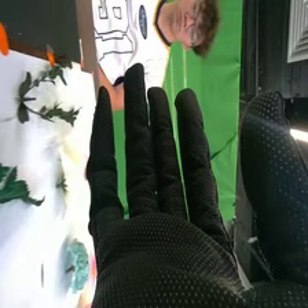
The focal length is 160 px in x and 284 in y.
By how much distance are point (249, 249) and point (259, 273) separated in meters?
0.282

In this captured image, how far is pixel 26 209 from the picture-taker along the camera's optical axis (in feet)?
0.562

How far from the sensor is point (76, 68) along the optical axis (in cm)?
31.6

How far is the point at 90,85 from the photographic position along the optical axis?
0.392 metres

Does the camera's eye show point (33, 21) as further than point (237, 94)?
No

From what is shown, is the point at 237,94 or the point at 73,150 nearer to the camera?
the point at 73,150

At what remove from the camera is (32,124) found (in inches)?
7.36

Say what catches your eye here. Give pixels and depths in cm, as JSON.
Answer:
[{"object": "blue-green bloom", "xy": [77, 264], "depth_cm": 22.6}]

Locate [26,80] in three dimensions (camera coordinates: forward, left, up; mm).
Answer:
(182, 152, 48)

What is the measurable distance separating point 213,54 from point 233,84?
0.272m

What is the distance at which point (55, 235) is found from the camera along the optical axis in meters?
0.218

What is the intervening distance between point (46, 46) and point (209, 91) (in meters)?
1.456

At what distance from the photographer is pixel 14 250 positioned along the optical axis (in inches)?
6.05

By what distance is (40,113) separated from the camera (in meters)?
0.202

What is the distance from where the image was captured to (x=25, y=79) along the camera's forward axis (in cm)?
18.1

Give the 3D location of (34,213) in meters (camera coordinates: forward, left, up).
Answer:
(0.183, 0.143, -0.041)

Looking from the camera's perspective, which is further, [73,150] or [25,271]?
[73,150]

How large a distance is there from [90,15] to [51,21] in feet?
0.694
